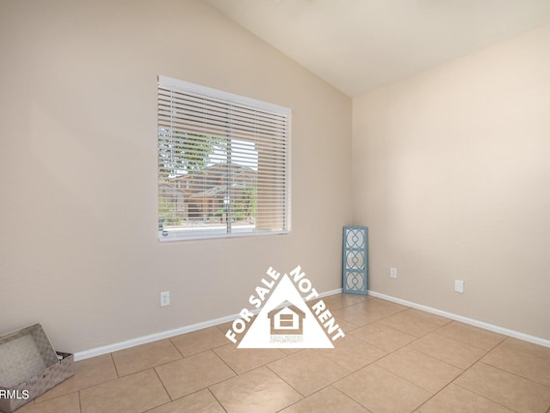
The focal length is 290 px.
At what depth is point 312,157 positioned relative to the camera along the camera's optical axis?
12.1 feet

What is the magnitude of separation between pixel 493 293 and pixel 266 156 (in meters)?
2.65

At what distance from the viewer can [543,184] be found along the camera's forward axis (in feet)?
8.30

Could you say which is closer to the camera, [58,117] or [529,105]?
[58,117]

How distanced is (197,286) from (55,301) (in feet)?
3.60

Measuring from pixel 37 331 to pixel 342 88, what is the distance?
157 inches

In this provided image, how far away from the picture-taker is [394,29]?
9.09 ft

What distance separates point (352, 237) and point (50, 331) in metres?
3.31

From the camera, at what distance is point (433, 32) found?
2742mm

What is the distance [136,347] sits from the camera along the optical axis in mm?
2443

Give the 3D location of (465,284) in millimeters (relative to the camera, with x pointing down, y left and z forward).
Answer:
(796, -1935, 3031)

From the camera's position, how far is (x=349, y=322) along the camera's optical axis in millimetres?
3030

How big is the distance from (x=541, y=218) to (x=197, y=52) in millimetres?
3391

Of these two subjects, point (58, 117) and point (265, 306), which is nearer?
point (58, 117)

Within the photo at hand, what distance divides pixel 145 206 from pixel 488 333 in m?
3.34

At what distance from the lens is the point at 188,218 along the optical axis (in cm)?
281

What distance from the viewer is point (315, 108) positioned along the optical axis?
3707mm

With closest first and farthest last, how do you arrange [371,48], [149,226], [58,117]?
[58,117] < [149,226] < [371,48]

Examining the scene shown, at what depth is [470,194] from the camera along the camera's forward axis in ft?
9.76

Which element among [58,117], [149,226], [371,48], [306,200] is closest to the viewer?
[58,117]

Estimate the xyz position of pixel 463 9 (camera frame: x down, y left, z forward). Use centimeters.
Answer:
(-162, -155, 245)

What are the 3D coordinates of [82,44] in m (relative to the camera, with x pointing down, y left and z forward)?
(-1.23, 1.47, 2.22)
